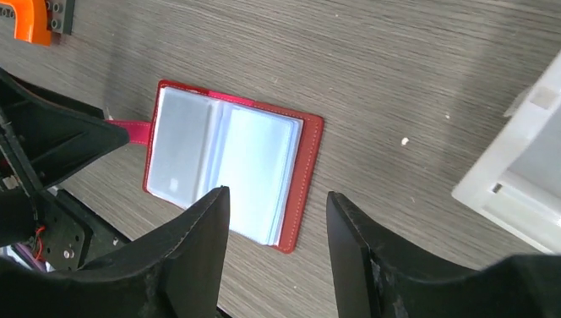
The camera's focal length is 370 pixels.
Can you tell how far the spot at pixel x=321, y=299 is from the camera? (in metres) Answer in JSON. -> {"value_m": 0.27}
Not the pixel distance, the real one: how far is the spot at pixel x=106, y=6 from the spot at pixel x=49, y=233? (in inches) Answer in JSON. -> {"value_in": 10}
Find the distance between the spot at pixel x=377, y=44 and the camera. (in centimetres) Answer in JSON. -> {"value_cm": 24}
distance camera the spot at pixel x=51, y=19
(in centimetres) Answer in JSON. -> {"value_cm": 38}
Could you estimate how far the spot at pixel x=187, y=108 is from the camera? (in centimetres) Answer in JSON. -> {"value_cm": 31}
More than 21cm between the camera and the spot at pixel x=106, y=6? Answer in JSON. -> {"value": true}
